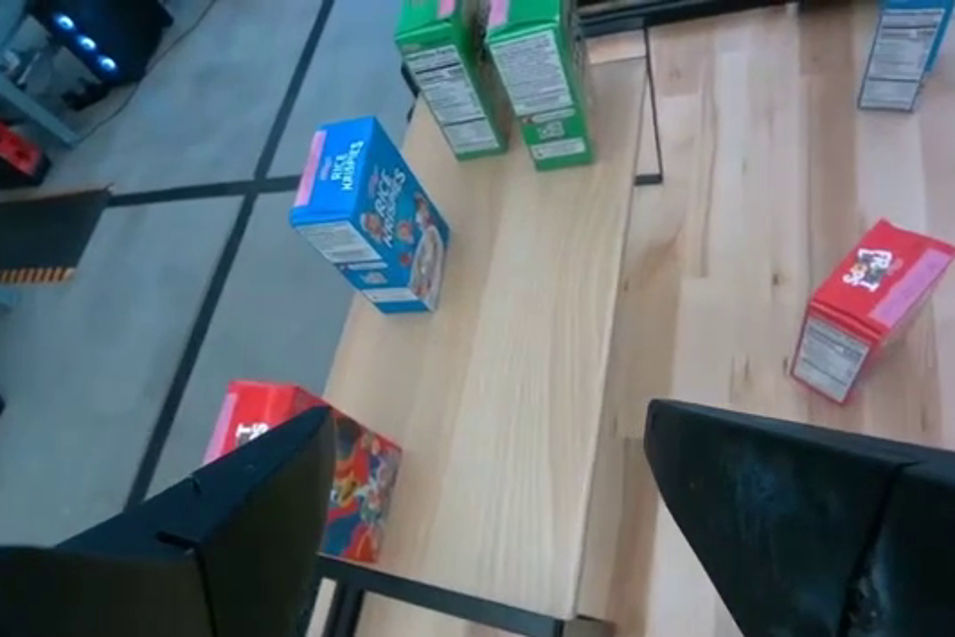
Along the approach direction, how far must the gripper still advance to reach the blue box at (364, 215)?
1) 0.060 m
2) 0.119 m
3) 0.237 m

3

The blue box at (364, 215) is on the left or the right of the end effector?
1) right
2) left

2

